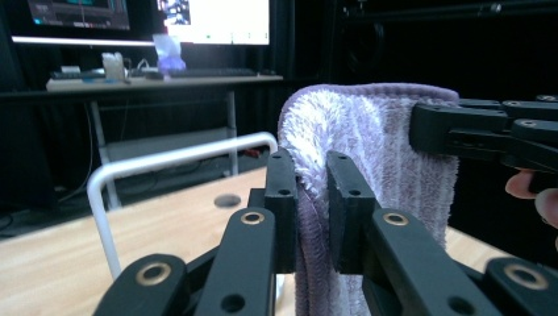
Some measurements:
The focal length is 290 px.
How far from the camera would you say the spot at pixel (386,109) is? ~0.142 metres
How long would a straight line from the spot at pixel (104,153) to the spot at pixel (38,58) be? ~0.670 metres
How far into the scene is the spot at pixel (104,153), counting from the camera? ~1.489 metres
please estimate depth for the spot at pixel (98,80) ~1.144 metres
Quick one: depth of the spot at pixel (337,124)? ~0.126 metres
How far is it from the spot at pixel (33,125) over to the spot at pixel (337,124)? ~1.560 metres
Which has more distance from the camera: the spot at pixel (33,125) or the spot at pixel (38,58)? the spot at pixel (38,58)
